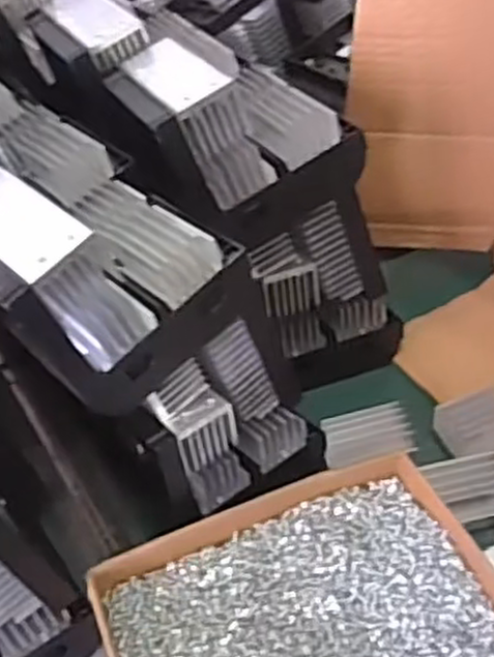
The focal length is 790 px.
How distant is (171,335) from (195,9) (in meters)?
0.483

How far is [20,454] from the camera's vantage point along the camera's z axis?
538 millimetres

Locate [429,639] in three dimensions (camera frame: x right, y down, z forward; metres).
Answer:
(0.098, 0.169, 0.426)

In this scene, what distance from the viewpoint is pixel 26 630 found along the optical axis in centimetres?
41.7

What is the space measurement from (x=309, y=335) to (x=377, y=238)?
12.7 cm

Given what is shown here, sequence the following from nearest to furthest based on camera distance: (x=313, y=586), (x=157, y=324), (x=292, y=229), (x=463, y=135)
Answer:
(x=157, y=324)
(x=313, y=586)
(x=292, y=229)
(x=463, y=135)

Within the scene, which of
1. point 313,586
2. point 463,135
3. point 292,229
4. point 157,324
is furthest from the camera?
point 463,135

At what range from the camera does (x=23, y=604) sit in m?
0.409

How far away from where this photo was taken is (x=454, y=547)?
0.457 metres

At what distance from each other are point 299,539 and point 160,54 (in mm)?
315

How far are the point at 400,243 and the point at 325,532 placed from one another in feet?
0.886

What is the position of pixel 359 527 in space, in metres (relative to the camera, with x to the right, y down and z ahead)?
(0.068, 0.120, 0.476)

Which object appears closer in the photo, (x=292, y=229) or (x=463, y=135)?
(x=292, y=229)

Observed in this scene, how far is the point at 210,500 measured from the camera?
0.476 metres

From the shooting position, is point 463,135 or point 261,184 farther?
point 463,135

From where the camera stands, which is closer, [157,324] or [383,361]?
[157,324]

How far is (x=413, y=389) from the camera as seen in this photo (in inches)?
22.71

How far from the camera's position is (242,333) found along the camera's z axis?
1.501 feet

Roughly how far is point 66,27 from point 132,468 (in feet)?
0.981

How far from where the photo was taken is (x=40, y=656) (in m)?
0.435

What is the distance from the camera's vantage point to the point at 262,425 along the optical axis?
491mm

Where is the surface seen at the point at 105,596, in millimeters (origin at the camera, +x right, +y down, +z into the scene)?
(-81, 154, 445)

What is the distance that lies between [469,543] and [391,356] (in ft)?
0.610
